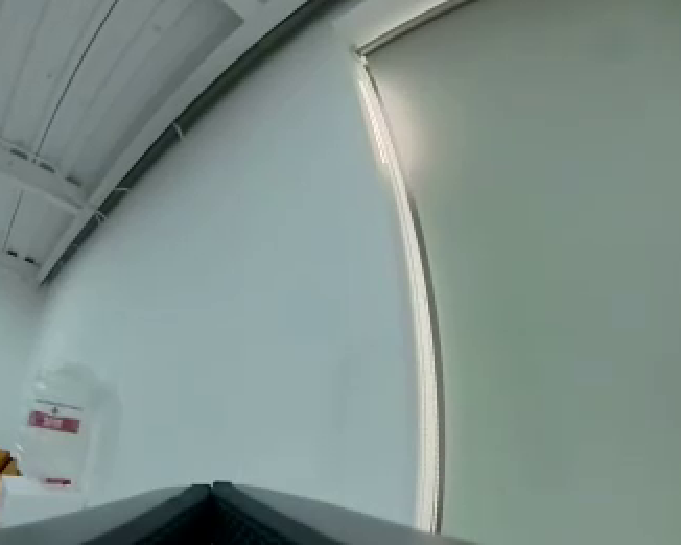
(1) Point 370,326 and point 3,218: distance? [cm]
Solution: 369.3 cm
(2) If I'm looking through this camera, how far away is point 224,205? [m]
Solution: 1.013 m
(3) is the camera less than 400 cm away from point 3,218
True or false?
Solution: true
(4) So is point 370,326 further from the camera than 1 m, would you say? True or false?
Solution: false
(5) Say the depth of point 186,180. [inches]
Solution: 51.8 in
